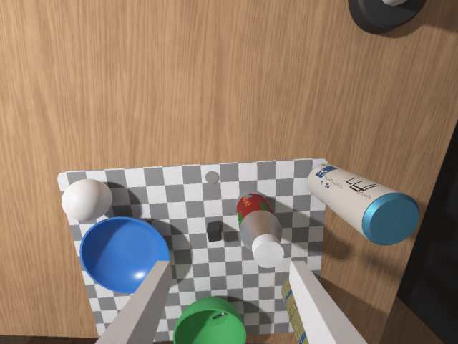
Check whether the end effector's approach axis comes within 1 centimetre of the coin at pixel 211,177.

No.

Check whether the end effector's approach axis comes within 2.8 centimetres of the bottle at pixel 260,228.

No.

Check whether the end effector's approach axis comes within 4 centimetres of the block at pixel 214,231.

No.

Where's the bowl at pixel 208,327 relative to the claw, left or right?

Left.

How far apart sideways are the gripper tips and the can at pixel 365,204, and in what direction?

12.4 centimetres to the right.

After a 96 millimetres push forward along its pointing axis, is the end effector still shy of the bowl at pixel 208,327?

Yes.

